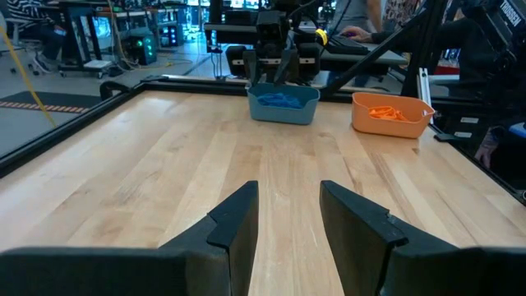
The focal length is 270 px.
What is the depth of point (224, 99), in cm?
70.6
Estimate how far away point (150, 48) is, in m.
4.270
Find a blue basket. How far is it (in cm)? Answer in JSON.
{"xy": [267, 113], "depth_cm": 57.1}
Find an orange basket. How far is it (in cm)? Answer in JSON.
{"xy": [417, 111], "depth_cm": 57.4}
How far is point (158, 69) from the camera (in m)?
4.042
